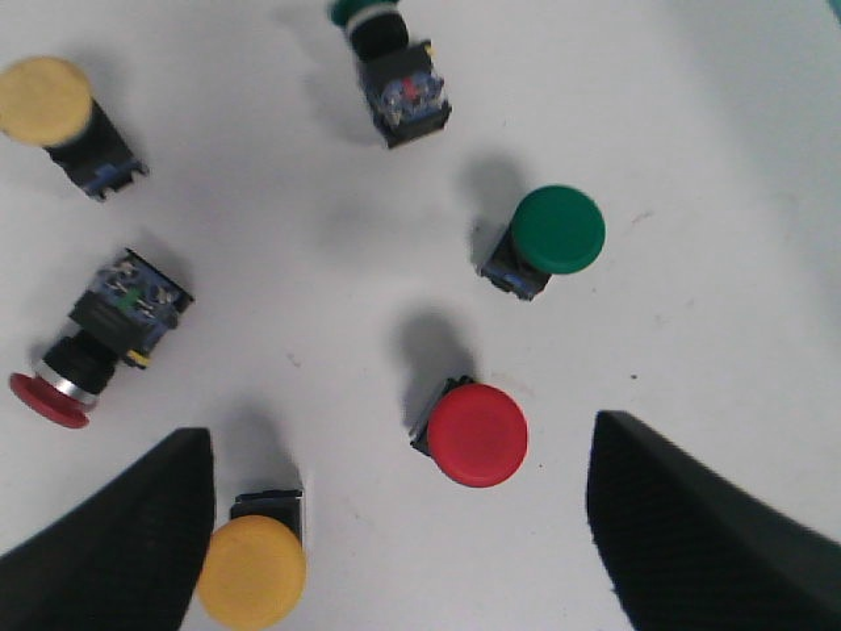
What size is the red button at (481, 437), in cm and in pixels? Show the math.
Physical size ≈ 3.9 cm
Edge pixels: (432, 413), (522, 458)
Size in the image = √((522 - 432)² + (458 - 413)²) = 101 px
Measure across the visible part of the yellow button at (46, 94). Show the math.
Physical size ≈ 3.5 cm
Edge pixels: (46, 57), (46, 145)
Size in the image = 145 - 57 = 88 px
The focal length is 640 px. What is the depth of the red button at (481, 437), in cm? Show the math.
Distance from the camera = focal length · physical size / size in the image = 640 · 3.9 / 101 = 24.7 cm
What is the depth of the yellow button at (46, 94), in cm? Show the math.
Distance from the camera = focal length · physical size / size in the image = 640 · 3.5 / 88 = 25.5 cm
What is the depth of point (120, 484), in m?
0.09
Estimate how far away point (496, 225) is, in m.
0.34
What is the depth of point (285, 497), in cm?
28.7
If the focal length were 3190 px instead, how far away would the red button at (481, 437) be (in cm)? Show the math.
Distance from the camera = focal length · physical size / size in the image = 3190 · 3.9 / 101 = 123.2 cm
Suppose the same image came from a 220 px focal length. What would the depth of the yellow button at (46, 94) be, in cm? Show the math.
Distance from the camera = focal length · physical size / size in the image = 220 · 3.5 / 88 = 8.8 cm
